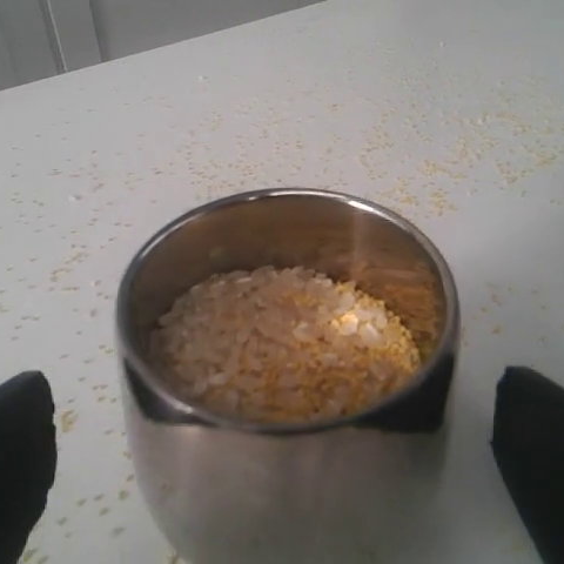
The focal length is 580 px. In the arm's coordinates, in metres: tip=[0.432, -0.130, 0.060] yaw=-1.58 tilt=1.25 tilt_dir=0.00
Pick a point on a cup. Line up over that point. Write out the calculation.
Cup: pixel (293, 482)
Going straight down, the gripper lands at: (274, 411)
Offset right in the picture ≈ 0.002 m
Offset up in the picture ≈ -0.020 m
Picture right, in the arm's axes = (cos(yaw), sin(yaw)) = (cos(-1.58), sin(-1.58)) = (-0.009, -1.000)
Picture up, in the arm's axes = (-sin(yaw), cos(yaw)) = (1.000, -0.009)
Move = offset right * picture right + offset up * picture up = 0.002 * (-0.009, -1.000) + (-0.020) * (1.000, -0.009) = (-0.020, -0.002) m
New position = tip + move = (0.432, -0.130) + (-0.020, -0.002) = (0.412, -0.132) m
Distance to move = sqrt((-0.020)^2 + (-0.002)^2) = 0.02010 m
Lined up to begin with (within 0.02 m)? 0.02010 >= 0.02, so no
